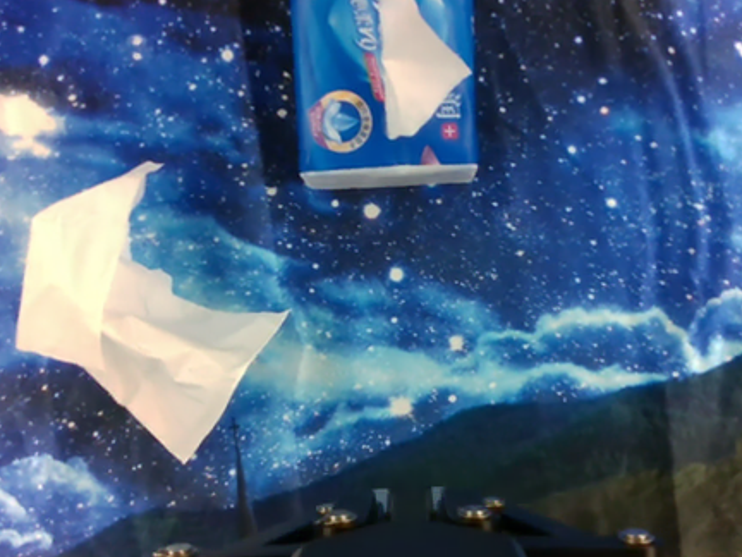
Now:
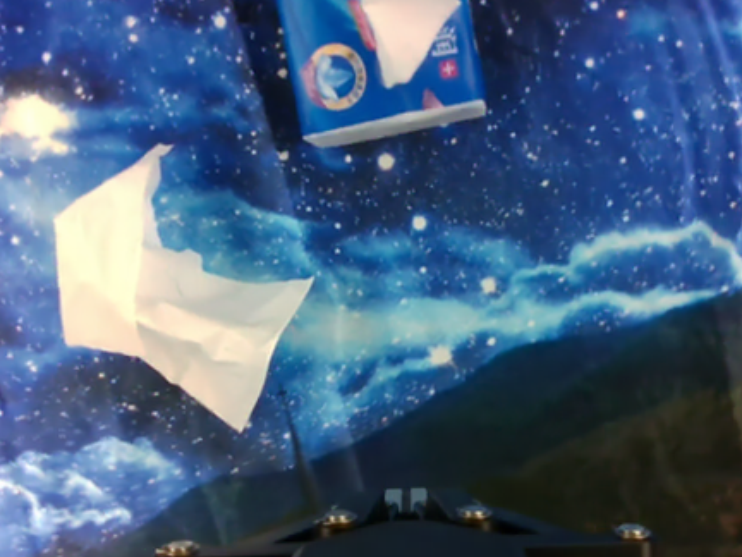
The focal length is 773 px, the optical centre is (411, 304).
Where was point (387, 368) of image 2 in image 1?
[345, 414]
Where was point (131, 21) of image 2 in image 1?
[137, 40]
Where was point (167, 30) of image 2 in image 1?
[173, 54]
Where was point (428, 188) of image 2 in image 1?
[409, 242]
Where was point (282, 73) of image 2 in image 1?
[282, 113]
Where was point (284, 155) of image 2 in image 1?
[272, 191]
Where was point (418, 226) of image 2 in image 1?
[394, 277]
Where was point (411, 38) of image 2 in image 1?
[420, 97]
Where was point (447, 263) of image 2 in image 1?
[418, 317]
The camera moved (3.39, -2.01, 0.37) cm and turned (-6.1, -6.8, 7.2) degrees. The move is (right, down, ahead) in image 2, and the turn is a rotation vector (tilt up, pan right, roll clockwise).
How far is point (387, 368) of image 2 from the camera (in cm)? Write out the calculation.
Match in image 1: (345, 414)
Lens distortion: small
Corrected for the turn = (345, 414) rotated by (6.1, 6.8, -7.2) degrees = (446, 333)
Parallax in x = 446 - 387 = 59 px
Pixels from centre = 446 - 411 = 35 px
Depth = (focal length * move right - pixels from centre * move ahead) / parallax = (773 * 3.39 - 35 * 0.37) / 59 = (2620.47 - 12.95) / 59 = 2607.52 / 59 = 44.2 cm
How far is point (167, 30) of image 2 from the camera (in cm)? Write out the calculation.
Match in image 1: (173, 54)
Lens distortion: small
Corrected for the turn = (173, 54) rotated by (6.1, 6.8, -7.2) degrees = (229, -4)
Parallax in x = 229 - 167 = 62 px
Pixels from centre = 229 - 411 = -182 px
Depth = (focal length * move right - pixels from centre * move ahead) / parallax = (773 * 3.39 - (-182) * 0.37) / 62 = (2620.47 - (-67.34)) / 62 = 2687.81 / 62 = 43.4 cm
